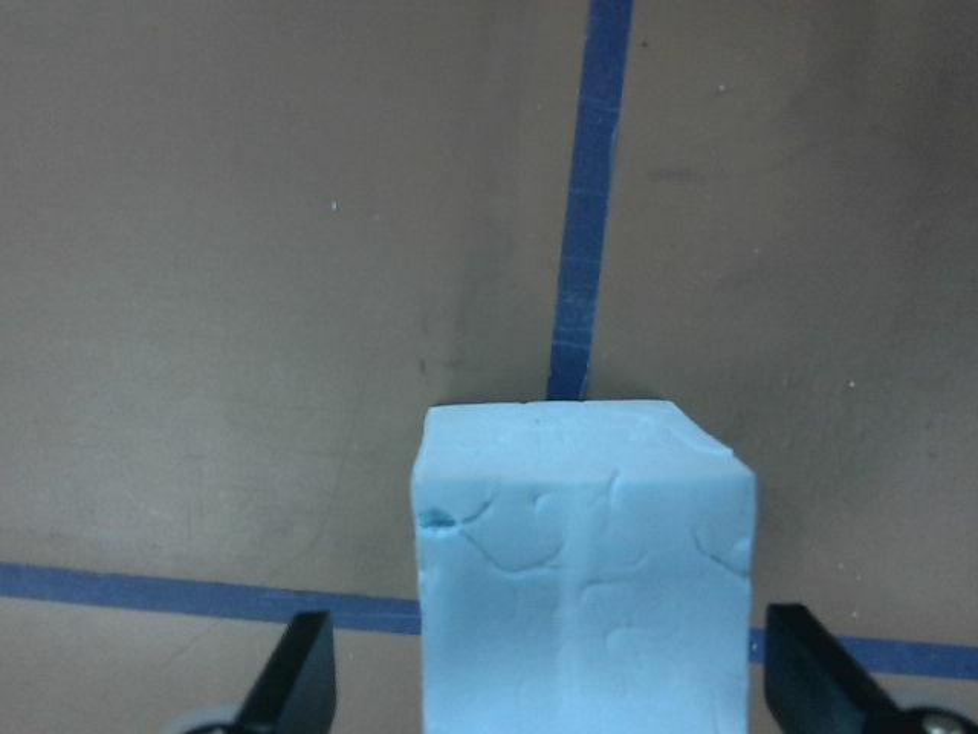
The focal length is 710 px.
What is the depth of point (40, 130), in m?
0.17
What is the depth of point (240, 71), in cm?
16.5
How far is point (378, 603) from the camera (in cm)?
18.8
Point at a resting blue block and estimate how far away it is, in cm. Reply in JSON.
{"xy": [586, 528], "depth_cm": 12.3}
